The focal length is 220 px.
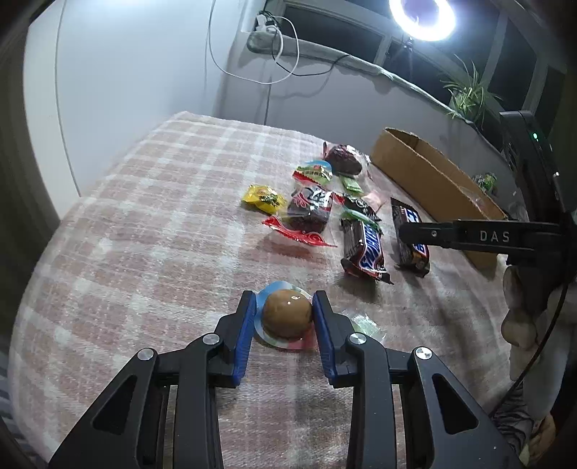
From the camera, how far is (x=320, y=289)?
147 mm

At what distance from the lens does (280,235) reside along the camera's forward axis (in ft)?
0.564

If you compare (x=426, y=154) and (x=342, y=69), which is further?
(x=342, y=69)

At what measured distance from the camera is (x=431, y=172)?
0.243 m

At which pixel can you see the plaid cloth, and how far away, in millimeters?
(144, 217), 151 millimeters

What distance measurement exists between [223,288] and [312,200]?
0.092 meters

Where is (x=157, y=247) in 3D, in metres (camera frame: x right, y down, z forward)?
(-0.088, 0.005, 0.136)

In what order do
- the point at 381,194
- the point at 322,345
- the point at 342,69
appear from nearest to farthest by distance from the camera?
1. the point at 322,345
2. the point at 381,194
3. the point at 342,69

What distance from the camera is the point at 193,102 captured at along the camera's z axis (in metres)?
0.393

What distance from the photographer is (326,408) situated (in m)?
0.093

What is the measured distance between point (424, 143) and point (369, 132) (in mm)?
361

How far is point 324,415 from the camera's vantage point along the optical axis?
0.297 feet

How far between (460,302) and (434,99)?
0.775m

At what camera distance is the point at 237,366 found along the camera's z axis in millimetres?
69

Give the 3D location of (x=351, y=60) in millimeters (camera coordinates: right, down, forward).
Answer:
(207, -556, 500)

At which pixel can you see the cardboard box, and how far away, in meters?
(429, 177), 0.249 meters

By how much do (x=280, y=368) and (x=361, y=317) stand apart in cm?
6.4

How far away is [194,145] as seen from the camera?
23.9cm

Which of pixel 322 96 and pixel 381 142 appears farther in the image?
pixel 322 96
